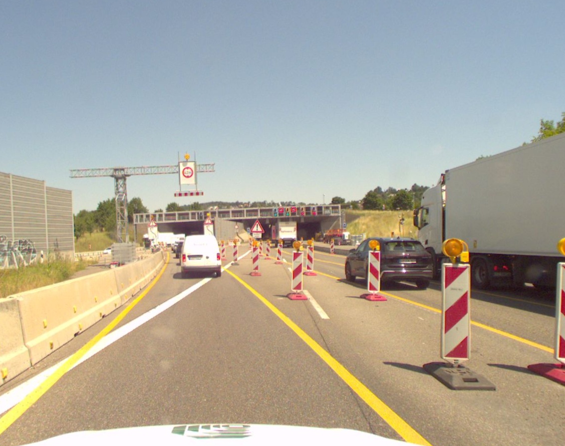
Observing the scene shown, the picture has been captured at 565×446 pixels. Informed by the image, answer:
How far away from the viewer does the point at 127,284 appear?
13106 mm

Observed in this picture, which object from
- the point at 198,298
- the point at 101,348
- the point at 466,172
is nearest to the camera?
the point at 101,348

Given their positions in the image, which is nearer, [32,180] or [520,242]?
[520,242]

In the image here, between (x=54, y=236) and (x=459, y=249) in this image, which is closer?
(x=459, y=249)

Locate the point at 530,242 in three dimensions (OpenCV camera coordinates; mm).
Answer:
(6210, 517, 13746)

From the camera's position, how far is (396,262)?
1340 centimetres

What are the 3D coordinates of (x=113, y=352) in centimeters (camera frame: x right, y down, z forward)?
(-239, 179, 640)

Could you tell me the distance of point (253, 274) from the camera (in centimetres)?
2146

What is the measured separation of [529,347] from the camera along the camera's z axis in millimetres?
7429

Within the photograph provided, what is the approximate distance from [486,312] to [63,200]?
31442 millimetres

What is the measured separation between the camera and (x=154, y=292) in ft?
48.4

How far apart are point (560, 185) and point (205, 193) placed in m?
23.9

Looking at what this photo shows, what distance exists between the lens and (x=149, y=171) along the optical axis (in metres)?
32.7

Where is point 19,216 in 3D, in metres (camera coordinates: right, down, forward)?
(-16.83, -0.46, 28.42)

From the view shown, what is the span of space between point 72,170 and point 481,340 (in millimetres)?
29923

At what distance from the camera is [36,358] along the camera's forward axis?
5.81m

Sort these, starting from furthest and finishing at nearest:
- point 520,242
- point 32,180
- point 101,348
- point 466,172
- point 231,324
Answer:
1. point 32,180
2. point 466,172
3. point 520,242
4. point 231,324
5. point 101,348

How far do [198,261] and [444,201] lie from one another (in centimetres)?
963

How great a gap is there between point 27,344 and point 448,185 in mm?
16125

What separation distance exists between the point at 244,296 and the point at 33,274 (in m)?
10.2

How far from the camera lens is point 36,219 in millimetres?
30433

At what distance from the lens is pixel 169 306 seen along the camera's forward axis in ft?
37.5

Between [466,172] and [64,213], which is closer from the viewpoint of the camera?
[466,172]
